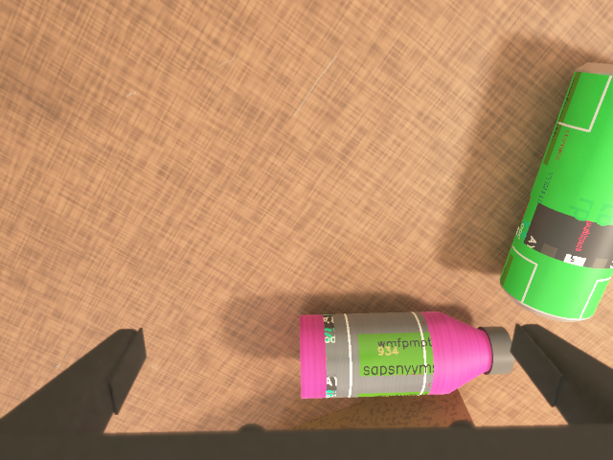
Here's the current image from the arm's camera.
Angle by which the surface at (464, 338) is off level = 63 degrees
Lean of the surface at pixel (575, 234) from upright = 58 degrees
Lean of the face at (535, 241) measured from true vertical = 21 degrees
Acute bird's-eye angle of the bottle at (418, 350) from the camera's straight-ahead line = 87 degrees
